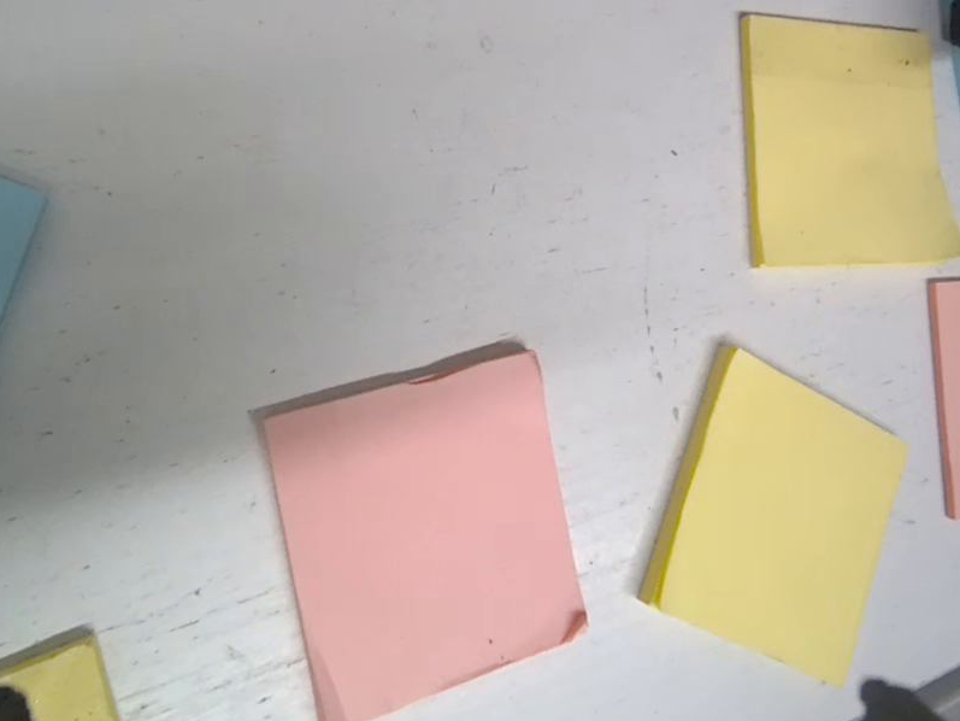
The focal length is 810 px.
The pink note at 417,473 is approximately 7.6 centimeters in width.
